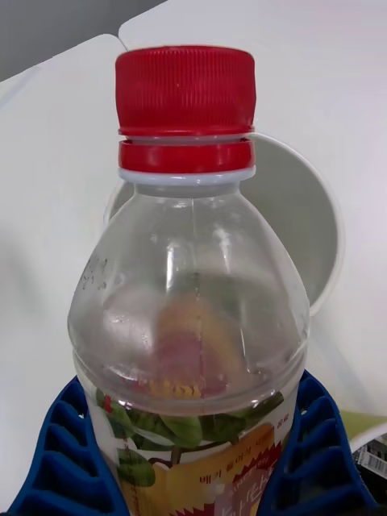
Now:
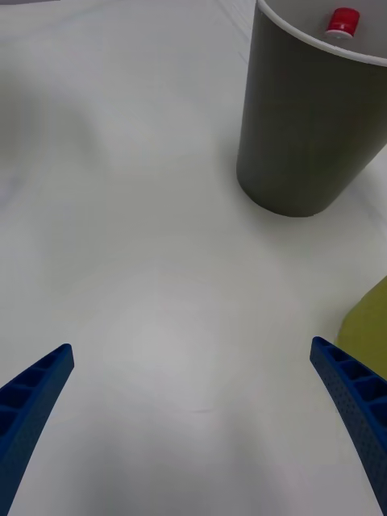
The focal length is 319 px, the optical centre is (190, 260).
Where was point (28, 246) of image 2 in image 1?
out of view
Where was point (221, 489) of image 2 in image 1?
out of view
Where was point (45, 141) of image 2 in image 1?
out of view
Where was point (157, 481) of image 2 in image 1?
out of view
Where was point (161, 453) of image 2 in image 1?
out of view
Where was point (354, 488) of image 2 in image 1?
out of view
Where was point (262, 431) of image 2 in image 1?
out of view
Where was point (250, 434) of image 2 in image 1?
out of view
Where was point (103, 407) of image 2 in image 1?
out of view
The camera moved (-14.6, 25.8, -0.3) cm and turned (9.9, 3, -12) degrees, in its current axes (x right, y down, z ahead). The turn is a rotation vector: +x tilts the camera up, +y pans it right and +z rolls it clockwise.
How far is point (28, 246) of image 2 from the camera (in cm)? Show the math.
In image 1: out of view, so can't triangulate
Depth ≈ 39.2 cm
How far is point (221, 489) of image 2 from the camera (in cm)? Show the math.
In image 1: out of view, so can't triangulate
Depth ≈ 28.8 cm
